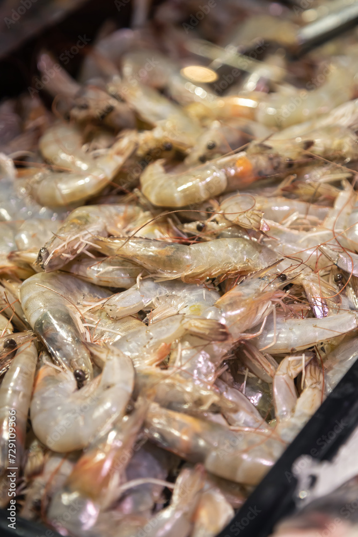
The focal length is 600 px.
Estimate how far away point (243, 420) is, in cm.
28.8
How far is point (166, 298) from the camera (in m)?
0.34
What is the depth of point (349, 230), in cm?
34.7
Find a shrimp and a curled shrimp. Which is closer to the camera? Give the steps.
Shrimp: at (190, 257), depth ≈ 33.8 cm
Curled shrimp: at (214, 444), depth ≈ 26.4 cm
Comparison: 26.4 < 33.8
Answer: curled shrimp
